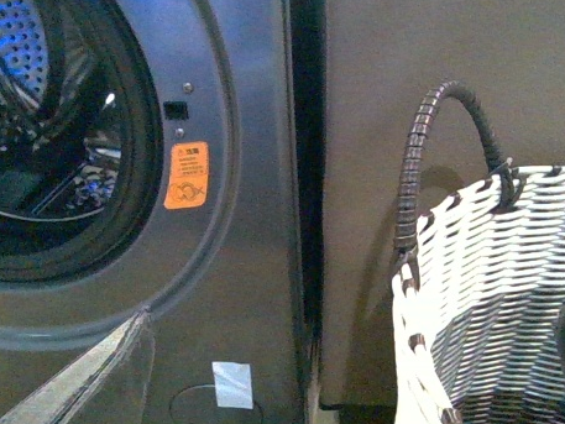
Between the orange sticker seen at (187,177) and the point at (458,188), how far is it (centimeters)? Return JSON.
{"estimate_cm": 23.4}
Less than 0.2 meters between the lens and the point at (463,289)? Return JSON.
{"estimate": false}
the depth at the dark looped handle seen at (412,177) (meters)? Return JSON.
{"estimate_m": 0.268}
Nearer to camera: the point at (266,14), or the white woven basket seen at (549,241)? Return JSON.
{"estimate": "point at (266,14)"}
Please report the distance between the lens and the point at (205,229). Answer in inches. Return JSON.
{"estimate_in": 17.6}
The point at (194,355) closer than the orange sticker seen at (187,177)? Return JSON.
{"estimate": false}
